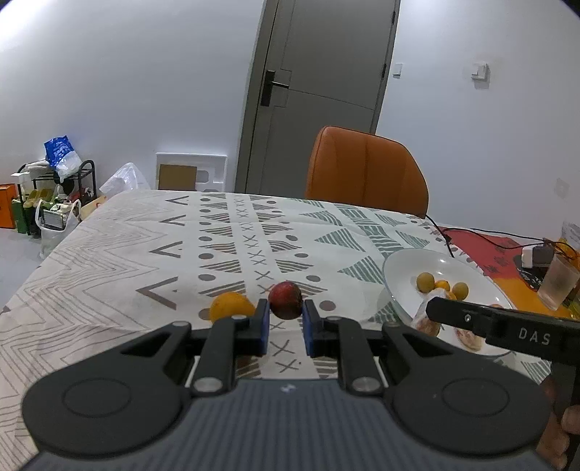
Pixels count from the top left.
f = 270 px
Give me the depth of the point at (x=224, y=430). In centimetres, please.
Around 4.3 centimetres.
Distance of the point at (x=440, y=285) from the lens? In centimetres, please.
Around 31.4 centimetres.
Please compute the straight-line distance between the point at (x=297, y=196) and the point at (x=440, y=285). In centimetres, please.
Around 154.1 centimetres.
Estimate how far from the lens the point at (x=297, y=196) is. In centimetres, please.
Around 180.5 centimetres.
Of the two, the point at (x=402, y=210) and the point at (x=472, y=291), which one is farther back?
The point at (x=402, y=210).
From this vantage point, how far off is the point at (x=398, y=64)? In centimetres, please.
Around 136.3 centimetres.
